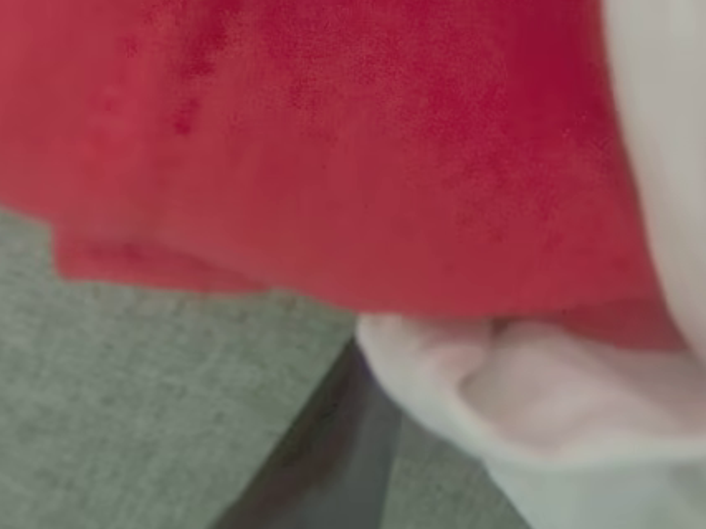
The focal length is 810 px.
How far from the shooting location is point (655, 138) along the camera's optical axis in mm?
84

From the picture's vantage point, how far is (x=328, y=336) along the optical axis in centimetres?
10.1

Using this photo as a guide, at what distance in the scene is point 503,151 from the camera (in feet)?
0.278

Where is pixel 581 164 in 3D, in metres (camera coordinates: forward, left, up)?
(0.086, -0.024, 0.011)

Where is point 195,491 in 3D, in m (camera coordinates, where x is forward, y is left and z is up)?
(0.109, 0.018, -0.028)

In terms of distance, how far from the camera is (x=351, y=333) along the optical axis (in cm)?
10.0

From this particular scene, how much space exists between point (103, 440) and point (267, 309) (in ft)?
0.087

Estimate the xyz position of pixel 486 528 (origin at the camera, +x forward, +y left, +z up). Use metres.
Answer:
(0.102, -0.016, -0.033)

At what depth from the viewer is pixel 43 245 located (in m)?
0.107

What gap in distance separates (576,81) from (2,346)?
0.074 m

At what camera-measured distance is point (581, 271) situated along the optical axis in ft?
0.285

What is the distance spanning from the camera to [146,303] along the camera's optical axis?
0.105m

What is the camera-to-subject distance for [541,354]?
3.52 inches

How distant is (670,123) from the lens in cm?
8.3
